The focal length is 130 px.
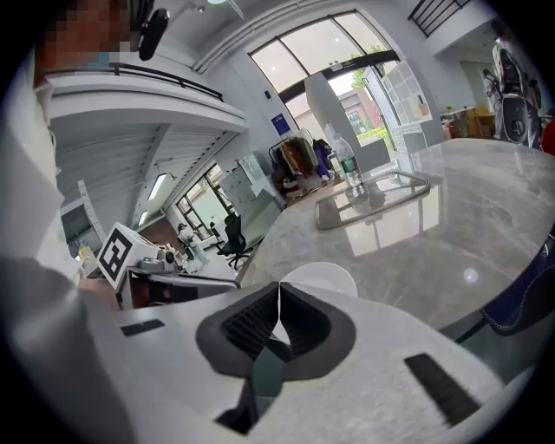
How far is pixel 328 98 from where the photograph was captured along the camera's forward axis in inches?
50.37

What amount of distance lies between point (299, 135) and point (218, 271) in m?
3.603

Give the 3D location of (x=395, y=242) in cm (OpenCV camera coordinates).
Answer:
(21.6, 4.9, 19.4)

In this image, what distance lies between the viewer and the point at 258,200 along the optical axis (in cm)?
311.5

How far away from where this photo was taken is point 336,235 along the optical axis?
0.311 m

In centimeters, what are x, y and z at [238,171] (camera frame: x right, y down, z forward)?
(-101.7, -111.0, 302.5)

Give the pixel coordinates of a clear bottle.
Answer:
(349, 172)

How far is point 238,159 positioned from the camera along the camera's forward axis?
9.696ft

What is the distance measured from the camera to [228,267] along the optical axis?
9.182 ft

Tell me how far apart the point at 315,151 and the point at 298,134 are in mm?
513

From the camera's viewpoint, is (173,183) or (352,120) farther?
(173,183)

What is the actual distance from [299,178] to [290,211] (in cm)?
244.0

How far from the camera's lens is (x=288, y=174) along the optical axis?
277.2 cm

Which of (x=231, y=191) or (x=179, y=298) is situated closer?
(x=179, y=298)

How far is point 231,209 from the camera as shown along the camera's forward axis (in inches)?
174.54

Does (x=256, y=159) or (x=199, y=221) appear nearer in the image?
(x=256, y=159)

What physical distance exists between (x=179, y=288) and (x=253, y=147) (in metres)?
3.516

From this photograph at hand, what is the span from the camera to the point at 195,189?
438.9cm
